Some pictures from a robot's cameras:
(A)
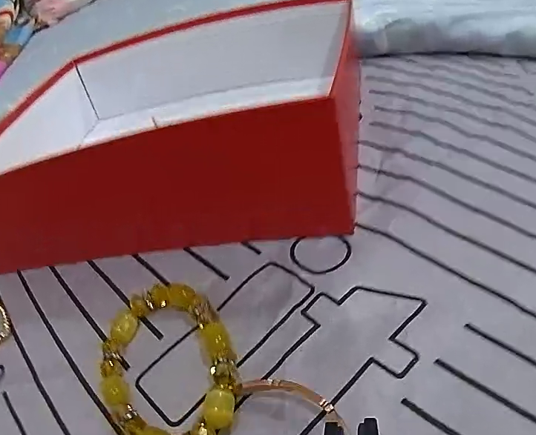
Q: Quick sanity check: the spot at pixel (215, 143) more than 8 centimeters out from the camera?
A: yes
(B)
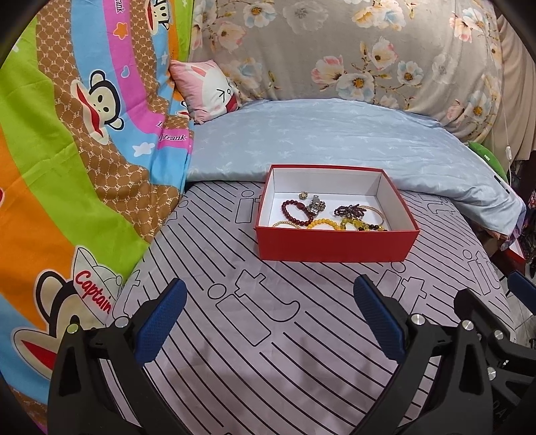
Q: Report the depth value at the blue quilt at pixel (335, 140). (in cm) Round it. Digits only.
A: 56
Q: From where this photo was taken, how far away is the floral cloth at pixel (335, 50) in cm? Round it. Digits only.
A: 75
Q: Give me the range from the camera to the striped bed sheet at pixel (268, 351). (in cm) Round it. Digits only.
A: 19
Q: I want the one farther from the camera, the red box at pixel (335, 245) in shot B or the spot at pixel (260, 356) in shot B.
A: red box at pixel (335, 245) in shot B
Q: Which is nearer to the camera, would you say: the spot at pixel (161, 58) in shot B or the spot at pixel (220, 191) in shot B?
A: spot at pixel (220, 191) in shot B
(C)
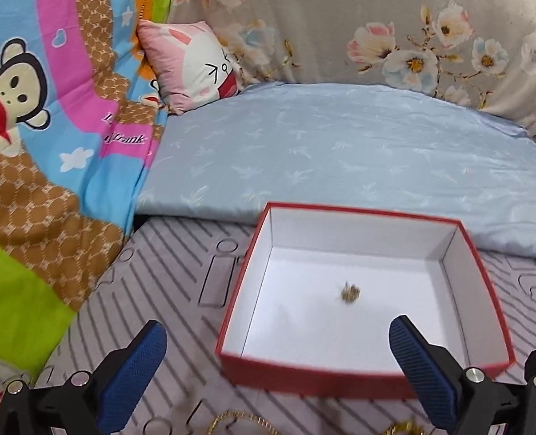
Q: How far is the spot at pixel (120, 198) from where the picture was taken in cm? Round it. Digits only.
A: 37
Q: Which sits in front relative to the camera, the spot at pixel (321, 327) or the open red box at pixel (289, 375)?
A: open red box at pixel (289, 375)
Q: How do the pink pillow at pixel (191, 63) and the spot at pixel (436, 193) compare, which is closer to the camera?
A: spot at pixel (436, 193)
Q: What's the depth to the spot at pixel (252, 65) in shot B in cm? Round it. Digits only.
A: 89
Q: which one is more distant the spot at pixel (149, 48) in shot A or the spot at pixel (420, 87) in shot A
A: spot at pixel (149, 48) in shot A
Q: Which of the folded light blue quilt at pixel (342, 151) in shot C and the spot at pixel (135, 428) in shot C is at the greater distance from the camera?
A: folded light blue quilt at pixel (342, 151) in shot C
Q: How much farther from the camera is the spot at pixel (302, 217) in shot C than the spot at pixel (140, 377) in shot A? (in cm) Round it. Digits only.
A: 13
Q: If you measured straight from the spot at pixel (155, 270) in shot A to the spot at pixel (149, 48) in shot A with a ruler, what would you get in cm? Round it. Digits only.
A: 21
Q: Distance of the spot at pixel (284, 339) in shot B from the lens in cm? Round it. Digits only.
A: 20
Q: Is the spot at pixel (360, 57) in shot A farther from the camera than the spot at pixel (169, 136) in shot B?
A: no
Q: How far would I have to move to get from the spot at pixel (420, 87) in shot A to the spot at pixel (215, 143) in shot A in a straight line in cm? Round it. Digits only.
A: 18
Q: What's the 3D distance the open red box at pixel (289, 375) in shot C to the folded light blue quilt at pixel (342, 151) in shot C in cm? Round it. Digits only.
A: 41
